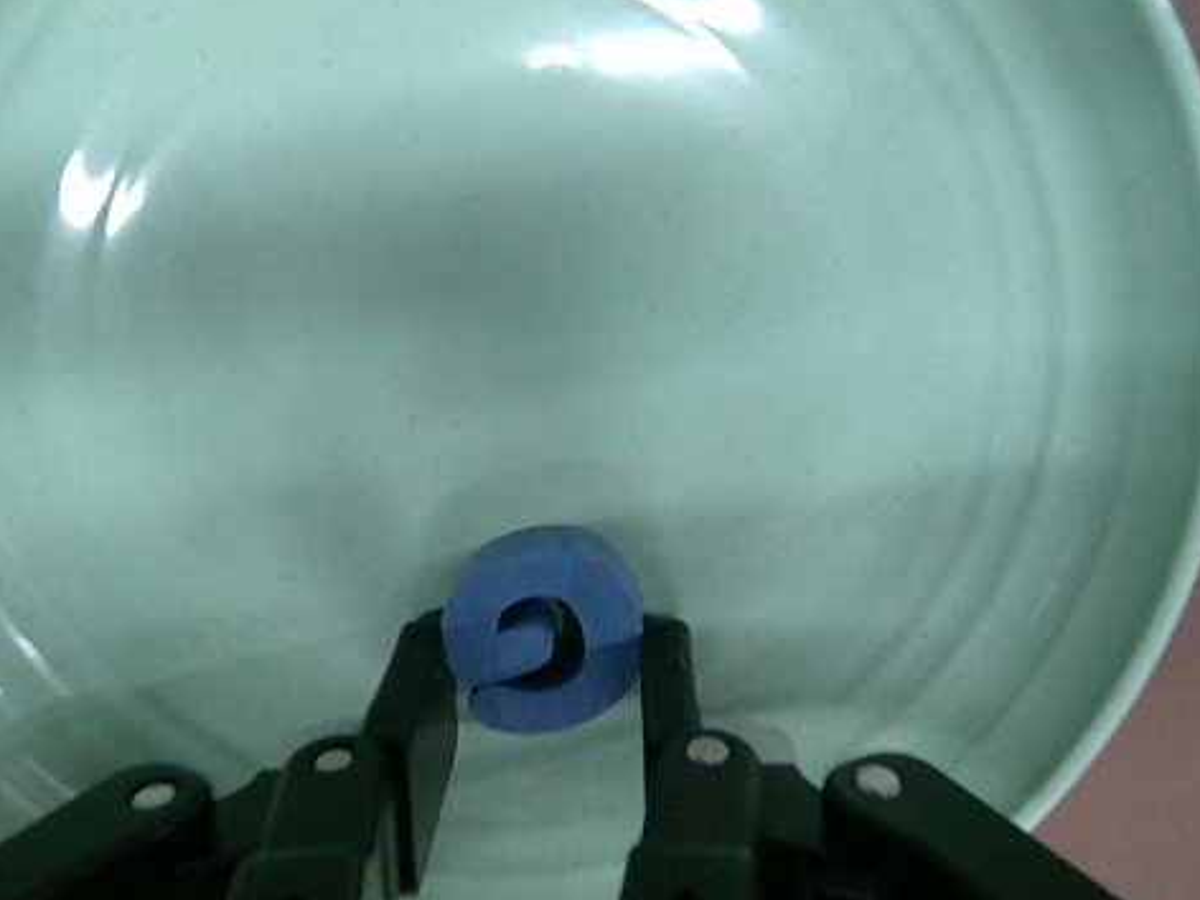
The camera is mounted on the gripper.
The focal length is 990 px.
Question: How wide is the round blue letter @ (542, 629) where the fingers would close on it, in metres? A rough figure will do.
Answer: roughly 0.03 m

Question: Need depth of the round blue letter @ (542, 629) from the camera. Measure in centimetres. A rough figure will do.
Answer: roughly 15 cm

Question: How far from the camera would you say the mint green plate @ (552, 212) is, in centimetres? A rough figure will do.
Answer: roughly 14 cm

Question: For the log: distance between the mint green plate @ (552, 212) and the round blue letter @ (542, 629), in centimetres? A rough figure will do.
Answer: roughly 6 cm

